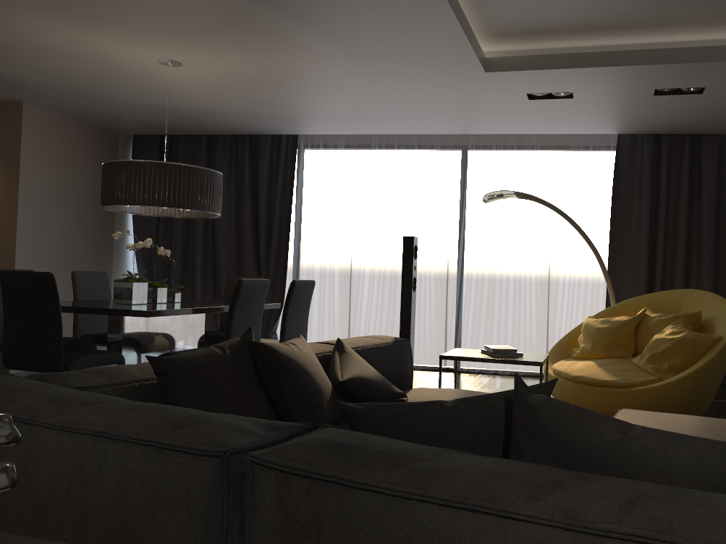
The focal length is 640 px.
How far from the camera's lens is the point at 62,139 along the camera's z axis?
6.71m

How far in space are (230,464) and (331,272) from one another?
20.0 ft

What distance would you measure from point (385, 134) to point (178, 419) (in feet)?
20.0

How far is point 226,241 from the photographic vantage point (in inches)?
292

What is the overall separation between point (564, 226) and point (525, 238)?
434 mm

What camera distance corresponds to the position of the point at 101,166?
7.26 m

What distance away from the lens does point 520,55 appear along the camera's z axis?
14.8 feet

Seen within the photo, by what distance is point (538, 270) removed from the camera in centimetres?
666

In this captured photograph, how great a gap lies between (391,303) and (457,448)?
227 inches

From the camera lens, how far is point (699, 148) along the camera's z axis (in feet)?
19.6

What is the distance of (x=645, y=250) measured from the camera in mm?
5988

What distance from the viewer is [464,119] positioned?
5819 millimetres

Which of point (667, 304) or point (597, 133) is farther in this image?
point (597, 133)

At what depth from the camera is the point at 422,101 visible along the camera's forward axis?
5.34 metres

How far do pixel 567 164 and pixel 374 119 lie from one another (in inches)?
85.2

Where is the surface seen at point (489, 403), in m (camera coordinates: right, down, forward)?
(0.27, 0.28, 1.33)

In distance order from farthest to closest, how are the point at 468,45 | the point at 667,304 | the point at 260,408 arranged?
the point at 667,304, the point at 468,45, the point at 260,408

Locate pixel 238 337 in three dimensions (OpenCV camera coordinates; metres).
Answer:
(-0.45, 0.24, 2.37)

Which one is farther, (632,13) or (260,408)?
(632,13)

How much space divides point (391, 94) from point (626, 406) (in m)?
3.00

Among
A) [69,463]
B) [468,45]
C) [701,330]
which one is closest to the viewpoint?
[69,463]

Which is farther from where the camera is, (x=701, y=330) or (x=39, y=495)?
(x=701, y=330)

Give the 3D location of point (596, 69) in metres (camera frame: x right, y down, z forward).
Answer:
(1.61, -1.40, 4.24)
